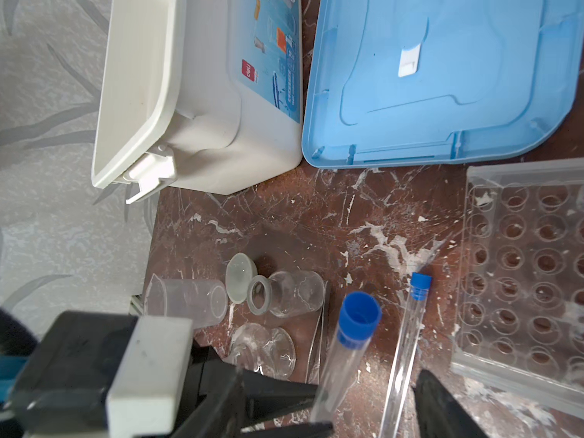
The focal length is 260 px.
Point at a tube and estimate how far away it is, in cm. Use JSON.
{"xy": [360, 316], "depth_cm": 9.8}
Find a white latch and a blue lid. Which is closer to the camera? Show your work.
White latch: pixel (152, 171), depth ≈ 26.2 cm
Blue lid: pixel (485, 60), depth ≈ 21.1 cm
Depths: 21.1 < 26.2
Closer: blue lid
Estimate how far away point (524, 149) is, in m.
0.180
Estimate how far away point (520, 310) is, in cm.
18.2
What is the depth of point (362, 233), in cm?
27.3
